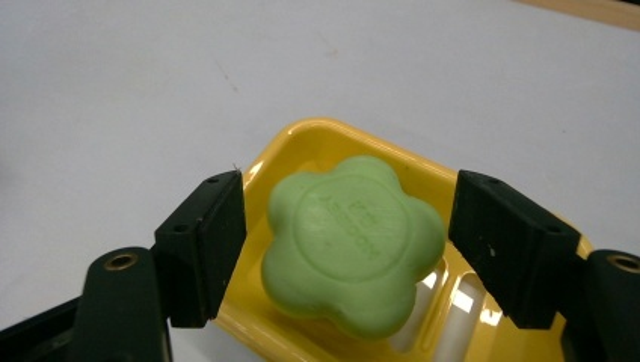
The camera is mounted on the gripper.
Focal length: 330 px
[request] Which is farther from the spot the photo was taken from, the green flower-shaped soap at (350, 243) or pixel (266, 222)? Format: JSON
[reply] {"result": "pixel (266, 222)"}
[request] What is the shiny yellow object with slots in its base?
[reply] It looks like a soap dish.
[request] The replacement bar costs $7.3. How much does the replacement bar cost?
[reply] The replacement bar costs $7.3.
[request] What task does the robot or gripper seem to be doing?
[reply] It seems to be picking up or putting down a bar of soap.
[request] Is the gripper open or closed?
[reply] The gripper is open, with its two fingers apart.
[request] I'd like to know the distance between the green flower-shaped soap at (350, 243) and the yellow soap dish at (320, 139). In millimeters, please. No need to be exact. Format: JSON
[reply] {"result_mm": 59}
